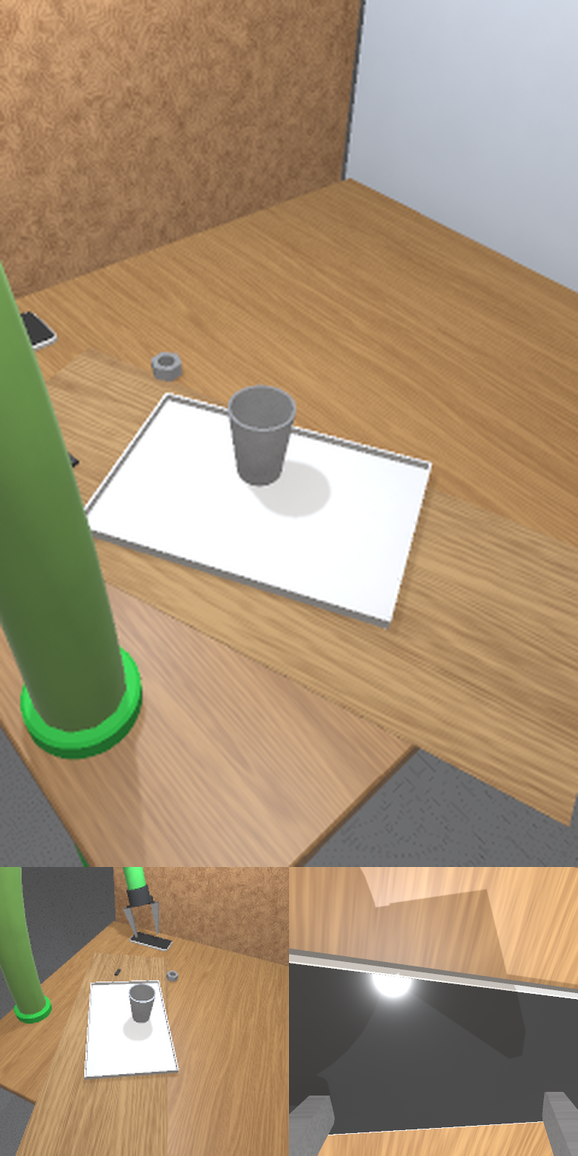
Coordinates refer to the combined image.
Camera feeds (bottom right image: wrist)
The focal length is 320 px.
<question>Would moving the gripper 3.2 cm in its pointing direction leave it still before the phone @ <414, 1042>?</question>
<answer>No</answer>
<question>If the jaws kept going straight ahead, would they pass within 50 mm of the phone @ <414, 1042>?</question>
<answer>Yes</answer>
